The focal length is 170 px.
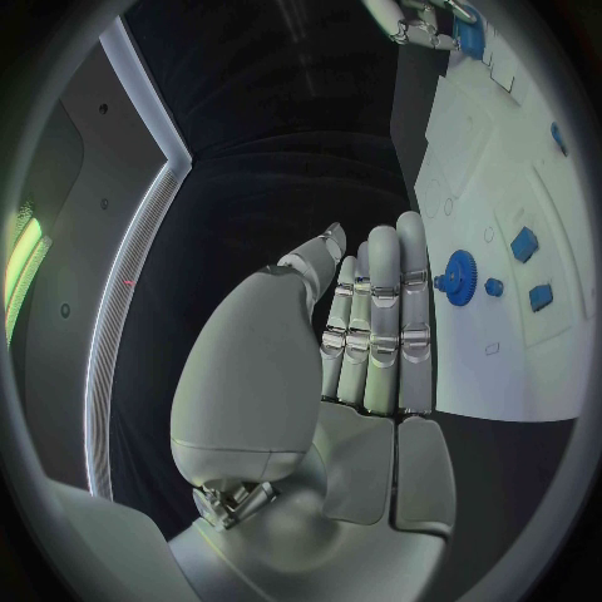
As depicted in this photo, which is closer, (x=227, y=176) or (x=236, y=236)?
(x=236, y=236)

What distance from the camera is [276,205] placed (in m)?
0.772

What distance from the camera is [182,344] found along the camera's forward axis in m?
0.696

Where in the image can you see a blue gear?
(458, 271)

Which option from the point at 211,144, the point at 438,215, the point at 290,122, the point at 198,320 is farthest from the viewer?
the point at 211,144

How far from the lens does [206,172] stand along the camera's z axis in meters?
1.142

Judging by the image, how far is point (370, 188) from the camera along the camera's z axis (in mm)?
681

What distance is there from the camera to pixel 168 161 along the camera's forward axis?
117.5cm

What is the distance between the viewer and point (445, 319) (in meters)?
0.213

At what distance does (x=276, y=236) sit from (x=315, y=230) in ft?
0.558

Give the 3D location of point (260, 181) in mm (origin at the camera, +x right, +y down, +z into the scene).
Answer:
(-249, -551, 869)

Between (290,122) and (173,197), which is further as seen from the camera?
(173,197)

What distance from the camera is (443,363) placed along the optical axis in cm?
20.9

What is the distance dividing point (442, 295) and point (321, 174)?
2.459 ft

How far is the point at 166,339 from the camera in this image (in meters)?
0.732

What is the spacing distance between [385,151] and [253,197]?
758 mm

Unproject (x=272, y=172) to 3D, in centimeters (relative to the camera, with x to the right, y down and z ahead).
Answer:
(-17.7, -59.2, 86.6)

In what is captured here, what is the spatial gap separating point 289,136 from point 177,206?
101.8cm
